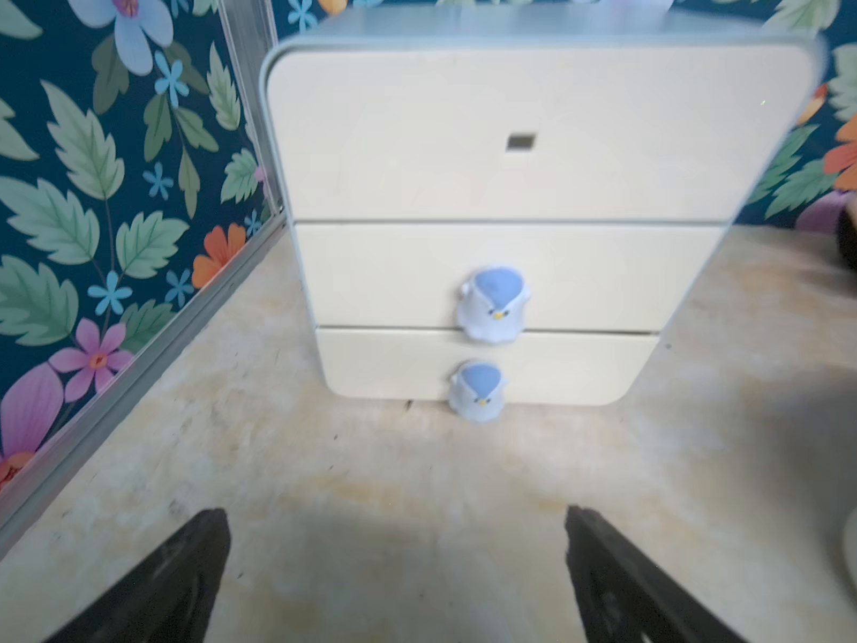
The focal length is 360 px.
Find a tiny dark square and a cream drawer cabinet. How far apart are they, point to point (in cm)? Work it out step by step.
Tiny dark square: at (521, 143), depth ≈ 12.2 cm
Cream drawer cabinet: at (489, 167), depth ≈ 12.7 cm
Offset in the image plane ≈ 1.1 cm
Depth offset = 12.7 − 12.2 = 0.5 cm
Total distance = √(offset in the image plane² + depth offset²) = √(1.1² + 0.5²) = 1.2 cm
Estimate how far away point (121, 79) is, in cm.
27.4
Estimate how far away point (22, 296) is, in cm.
23.1
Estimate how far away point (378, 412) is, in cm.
21.2
